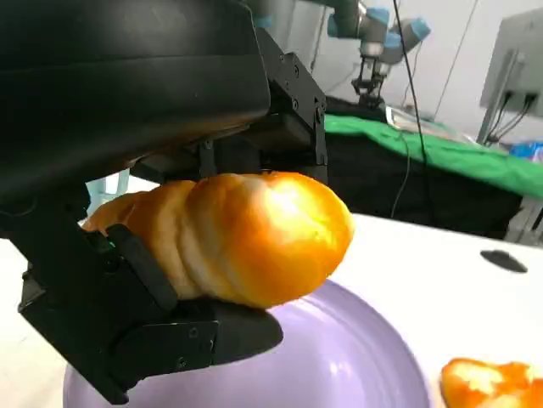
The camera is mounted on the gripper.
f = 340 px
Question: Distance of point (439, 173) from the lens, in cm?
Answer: 74.4cm

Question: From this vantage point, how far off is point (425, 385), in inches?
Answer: 7.5in

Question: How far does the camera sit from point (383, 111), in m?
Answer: 1.163m

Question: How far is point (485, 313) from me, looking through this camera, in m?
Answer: 0.320m

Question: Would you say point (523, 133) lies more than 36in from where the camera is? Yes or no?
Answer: Yes

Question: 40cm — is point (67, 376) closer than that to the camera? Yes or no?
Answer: Yes

